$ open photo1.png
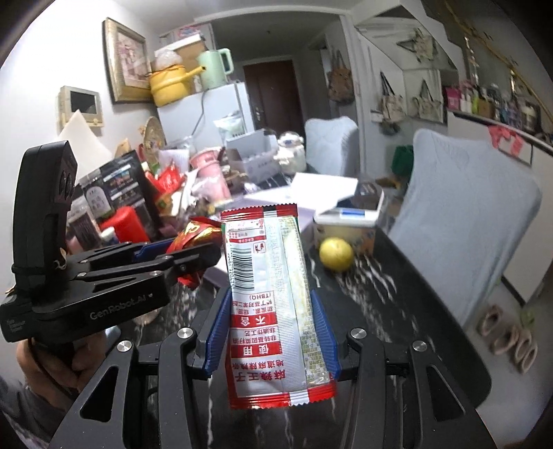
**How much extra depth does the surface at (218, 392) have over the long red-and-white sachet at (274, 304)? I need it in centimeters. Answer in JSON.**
{"value_cm": 9.5}

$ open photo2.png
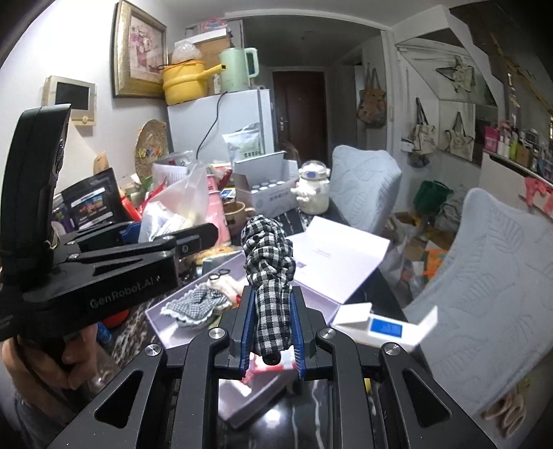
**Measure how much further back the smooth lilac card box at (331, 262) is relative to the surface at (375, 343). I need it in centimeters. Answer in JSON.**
{"value_cm": 18.8}

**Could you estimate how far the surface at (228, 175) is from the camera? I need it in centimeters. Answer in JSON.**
{"value_cm": 53.4}

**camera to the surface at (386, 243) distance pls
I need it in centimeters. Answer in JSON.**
{"value_cm": 44.9}

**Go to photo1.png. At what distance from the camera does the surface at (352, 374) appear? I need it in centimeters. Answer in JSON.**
{"value_cm": 6.3}

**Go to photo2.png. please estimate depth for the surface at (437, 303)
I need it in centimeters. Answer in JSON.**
{"value_cm": 39.8}

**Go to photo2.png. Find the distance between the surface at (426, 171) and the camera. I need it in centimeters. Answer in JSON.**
{"value_cm": 162.1}

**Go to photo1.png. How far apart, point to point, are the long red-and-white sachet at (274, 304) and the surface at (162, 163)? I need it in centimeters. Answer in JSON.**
{"value_cm": 74.7}

